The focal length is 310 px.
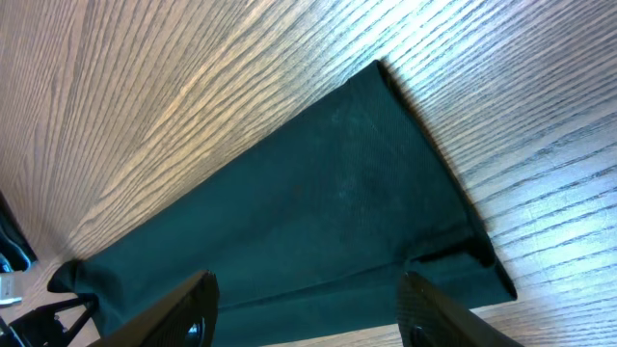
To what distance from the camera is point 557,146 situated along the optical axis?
6.26 inches

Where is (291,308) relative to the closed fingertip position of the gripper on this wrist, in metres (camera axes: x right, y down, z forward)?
(-0.013, 0.093, 0.196)

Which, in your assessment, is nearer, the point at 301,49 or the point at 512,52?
the point at 512,52

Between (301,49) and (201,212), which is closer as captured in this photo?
(301,49)

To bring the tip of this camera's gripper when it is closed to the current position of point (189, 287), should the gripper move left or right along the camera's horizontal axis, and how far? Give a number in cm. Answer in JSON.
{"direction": "left", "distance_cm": 2.9}

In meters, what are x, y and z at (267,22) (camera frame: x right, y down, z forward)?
(-0.025, -0.098, 0.204)

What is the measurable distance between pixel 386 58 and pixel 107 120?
289 mm

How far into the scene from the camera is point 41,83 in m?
0.350

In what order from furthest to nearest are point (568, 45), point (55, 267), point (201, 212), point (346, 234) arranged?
point (55, 267) > point (201, 212) > point (346, 234) > point (568, 45)

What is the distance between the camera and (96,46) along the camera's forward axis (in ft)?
0.938

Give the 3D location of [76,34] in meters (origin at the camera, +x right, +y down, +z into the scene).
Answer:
(-0.216, -0.130, 0.292)

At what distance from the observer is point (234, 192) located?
0.266 meters

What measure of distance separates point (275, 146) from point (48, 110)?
1.043 ft

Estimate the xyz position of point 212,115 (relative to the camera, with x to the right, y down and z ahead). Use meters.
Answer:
(-0.076, -0.046, 0.255)

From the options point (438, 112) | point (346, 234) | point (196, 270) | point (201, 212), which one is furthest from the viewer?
point (196, 270)

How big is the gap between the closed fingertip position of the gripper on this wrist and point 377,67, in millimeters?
121

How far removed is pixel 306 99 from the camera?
21.2cm

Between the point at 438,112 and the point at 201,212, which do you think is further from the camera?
the point at 201,212

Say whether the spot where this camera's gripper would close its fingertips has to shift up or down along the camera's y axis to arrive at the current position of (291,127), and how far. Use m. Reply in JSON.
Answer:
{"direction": "up", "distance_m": 0.065}

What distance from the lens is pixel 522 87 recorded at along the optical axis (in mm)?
156

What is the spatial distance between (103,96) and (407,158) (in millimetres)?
298

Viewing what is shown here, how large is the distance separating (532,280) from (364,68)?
0.164m

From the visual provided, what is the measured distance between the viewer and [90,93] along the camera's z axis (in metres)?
0.317

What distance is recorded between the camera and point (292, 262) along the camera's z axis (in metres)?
0.265

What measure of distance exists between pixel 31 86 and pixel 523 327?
529 millimetres

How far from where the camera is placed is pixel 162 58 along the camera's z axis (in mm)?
255
